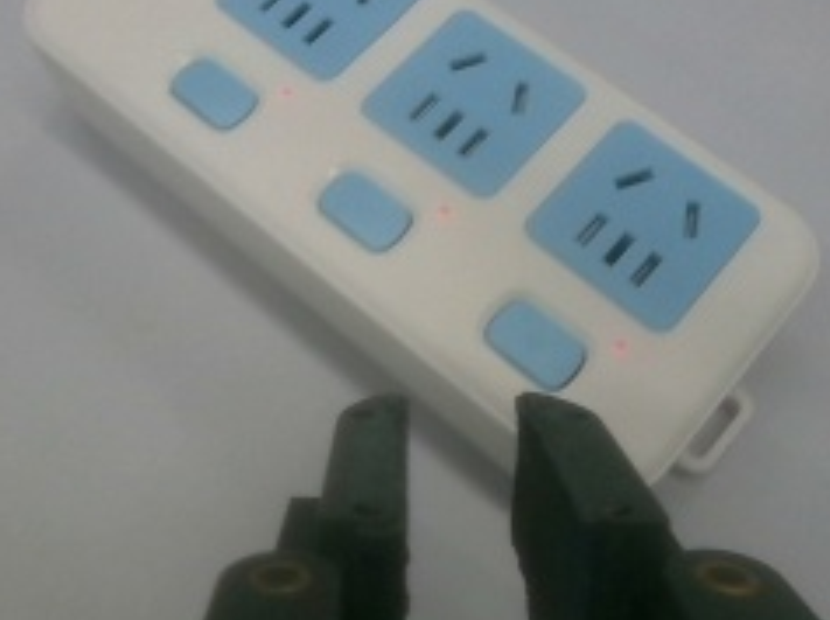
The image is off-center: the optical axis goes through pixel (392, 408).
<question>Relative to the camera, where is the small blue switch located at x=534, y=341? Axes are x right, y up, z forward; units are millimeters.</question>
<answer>(26, 12, 138)</answer>
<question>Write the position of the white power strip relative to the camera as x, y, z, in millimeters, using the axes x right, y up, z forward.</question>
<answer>(25, 32, 144)</answer>
